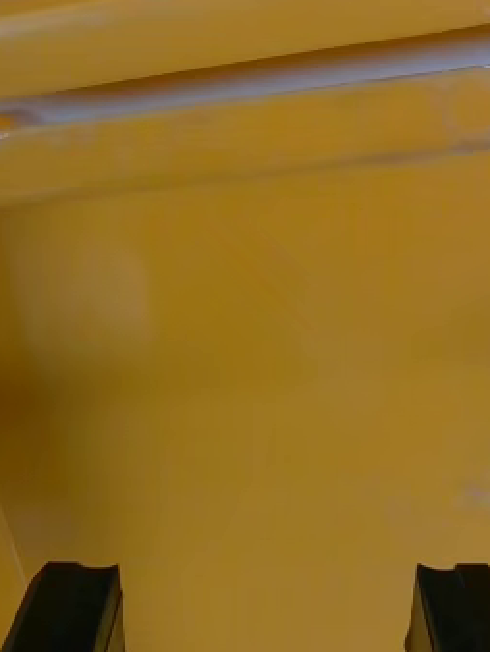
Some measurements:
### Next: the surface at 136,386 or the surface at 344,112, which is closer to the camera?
The surface at 344,112.

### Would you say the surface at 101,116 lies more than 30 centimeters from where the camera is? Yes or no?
No.

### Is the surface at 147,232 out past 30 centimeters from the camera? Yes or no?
No.

